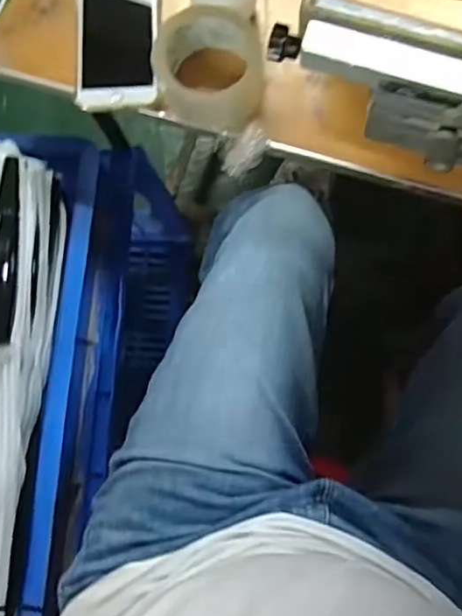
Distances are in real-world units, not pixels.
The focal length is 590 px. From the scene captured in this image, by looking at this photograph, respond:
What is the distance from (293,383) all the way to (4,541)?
0.970 ft

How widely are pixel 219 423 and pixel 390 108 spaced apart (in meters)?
0.290

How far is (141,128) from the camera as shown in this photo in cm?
115.8

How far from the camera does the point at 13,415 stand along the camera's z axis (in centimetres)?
57.0

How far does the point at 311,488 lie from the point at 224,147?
0.331 m

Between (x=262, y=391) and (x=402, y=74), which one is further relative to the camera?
(x=262, y=391)

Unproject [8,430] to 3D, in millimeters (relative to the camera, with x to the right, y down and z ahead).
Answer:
(-203, 111, 569)

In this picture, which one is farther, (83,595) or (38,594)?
(38,594)

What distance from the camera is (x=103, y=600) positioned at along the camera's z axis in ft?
1.623

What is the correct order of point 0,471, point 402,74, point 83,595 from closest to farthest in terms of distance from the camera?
point 402,74, point 83,595, point 0,471

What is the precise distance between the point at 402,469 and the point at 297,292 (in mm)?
216

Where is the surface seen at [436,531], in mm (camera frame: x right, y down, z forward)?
(183, 198, 523)

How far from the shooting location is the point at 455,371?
60.3 cm

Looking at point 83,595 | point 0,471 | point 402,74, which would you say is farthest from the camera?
point 0,471

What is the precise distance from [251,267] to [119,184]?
32.2cm

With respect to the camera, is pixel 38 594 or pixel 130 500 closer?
pixel 130 500

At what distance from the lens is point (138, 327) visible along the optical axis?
116.2cm

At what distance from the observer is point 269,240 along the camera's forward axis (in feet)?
1.706

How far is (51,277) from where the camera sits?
0.627 metres

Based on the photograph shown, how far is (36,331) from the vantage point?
0.603m

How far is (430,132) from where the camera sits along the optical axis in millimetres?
378

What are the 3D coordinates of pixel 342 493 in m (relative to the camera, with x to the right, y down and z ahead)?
(0.104, 0.171, 0.550)

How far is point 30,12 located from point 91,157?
0.512 feet
